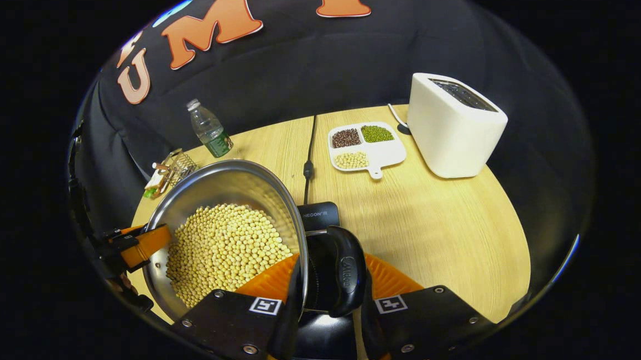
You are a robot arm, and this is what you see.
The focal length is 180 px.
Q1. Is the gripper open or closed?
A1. Closed around a black handle

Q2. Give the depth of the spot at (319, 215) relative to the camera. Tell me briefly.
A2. 23.4 cm from the camera.

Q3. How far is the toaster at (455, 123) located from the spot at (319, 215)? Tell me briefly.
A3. approx 24.0 cm

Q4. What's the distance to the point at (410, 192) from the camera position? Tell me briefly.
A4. 27.2 cm.

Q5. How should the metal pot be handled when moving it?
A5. Grip its handle firmly and keep it level so the contents don't spill.

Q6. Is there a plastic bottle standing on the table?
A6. Yes, a clear bottle with a green label is standing on the table.

